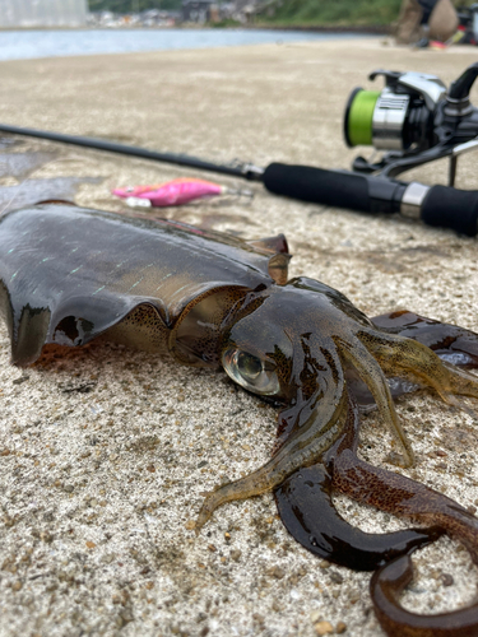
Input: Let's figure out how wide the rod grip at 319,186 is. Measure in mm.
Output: 27
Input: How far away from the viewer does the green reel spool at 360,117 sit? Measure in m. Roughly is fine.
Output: 0.54
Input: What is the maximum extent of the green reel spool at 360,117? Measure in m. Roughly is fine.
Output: 0.04
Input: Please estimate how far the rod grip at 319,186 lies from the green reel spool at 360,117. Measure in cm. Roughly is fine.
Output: 6
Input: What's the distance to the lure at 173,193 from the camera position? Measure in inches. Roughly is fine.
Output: 22
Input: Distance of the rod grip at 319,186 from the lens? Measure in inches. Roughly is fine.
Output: 22
